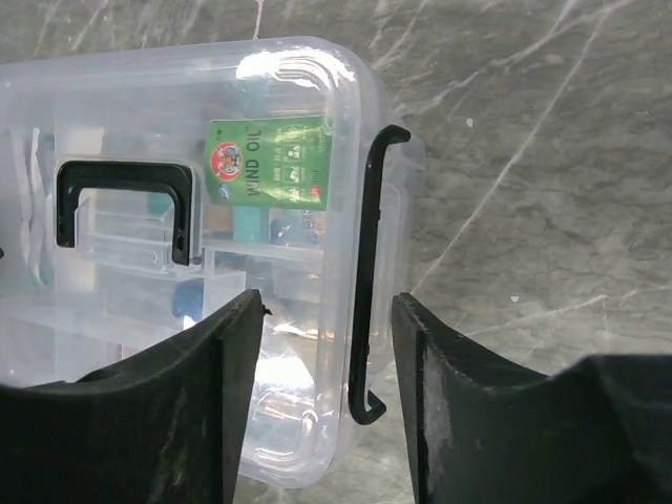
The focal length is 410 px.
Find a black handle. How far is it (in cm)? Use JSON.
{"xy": [169, 179], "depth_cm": 16.4}
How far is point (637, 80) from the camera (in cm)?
21.3
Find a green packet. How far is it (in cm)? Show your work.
Pixel: (269, 163)
Endpoints: (268, 119), (268, 207)
Size in the image = 207 - 119 = 88 px
Actual size ≈ 3.2 cm
Depth = focal length × actual size / size in the image = 410 × 3.2 / 88 = 14.9 cm
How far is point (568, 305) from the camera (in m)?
0.233
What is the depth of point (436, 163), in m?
0.255
